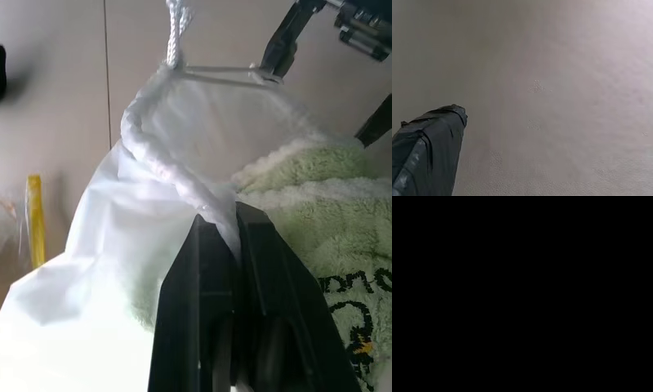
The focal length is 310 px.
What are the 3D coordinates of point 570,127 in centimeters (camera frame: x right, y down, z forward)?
(2.3, 1.4, 15.0)

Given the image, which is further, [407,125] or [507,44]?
[507,44]

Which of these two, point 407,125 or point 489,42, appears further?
point 489,42

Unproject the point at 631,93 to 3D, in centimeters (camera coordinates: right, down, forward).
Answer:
(5.9, -0.3, 17.1)

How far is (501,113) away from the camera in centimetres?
14.5

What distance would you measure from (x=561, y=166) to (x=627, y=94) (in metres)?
0.06

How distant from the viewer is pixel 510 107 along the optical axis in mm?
148

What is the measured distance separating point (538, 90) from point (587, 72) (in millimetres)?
33

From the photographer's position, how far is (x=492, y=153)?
5.26 inches

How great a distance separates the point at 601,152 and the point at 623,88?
0.04 metres

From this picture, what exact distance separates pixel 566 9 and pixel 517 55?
0.168ft

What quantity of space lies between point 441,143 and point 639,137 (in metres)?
0.11

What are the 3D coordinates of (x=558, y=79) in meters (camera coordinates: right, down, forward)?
(0.018, -0.009, 0.163)

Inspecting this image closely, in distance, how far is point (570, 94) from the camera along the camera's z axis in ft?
0.53

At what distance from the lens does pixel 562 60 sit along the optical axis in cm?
17.1

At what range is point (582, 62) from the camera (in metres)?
0.17

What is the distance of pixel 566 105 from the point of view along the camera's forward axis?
0.512ft

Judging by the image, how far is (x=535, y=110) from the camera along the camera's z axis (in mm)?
150

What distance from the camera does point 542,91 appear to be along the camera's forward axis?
15.7 cm
